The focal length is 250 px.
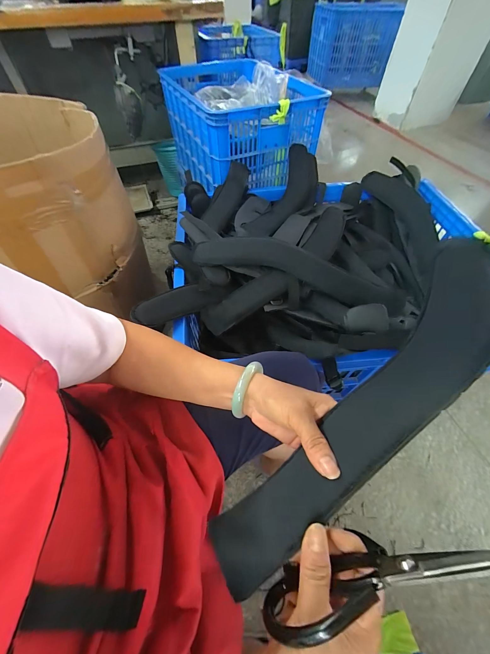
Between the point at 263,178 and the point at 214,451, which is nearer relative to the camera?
the point at 214,451

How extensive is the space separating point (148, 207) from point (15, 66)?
25.46 inches

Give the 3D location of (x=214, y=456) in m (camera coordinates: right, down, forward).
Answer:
(-0.041, 0.176, 0.344)

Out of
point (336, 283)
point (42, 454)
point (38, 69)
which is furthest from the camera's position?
point (38, 69)

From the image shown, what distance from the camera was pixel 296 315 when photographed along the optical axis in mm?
546

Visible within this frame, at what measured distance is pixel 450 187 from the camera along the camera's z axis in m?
1.646

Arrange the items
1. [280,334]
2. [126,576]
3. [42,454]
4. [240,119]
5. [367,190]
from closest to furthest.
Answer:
1. [42,454]
2. [126,576]
3. [280,334]
4. [240,119]
5. [367,190]

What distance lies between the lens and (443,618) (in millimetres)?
552

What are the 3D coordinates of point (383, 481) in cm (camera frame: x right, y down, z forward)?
(38.7, 43.1, 70.4)

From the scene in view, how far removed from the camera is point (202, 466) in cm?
33.2

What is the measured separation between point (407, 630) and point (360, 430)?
67.0cm

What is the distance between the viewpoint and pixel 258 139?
2.686ft

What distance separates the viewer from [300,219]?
2.364 ft

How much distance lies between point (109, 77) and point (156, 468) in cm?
154.8

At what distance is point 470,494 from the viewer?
680 millimetres

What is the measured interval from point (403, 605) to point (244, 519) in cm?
64.7

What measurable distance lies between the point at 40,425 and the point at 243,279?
458 mm

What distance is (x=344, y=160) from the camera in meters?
2.158

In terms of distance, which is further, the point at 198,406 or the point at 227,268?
the point at 227,268

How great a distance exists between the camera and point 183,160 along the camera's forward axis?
1114 mm

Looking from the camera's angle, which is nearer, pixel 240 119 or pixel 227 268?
pixel 227 268

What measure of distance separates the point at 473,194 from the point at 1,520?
2.364 m

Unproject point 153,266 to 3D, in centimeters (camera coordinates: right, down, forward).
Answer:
(-43.4, -28.9, 120.0)
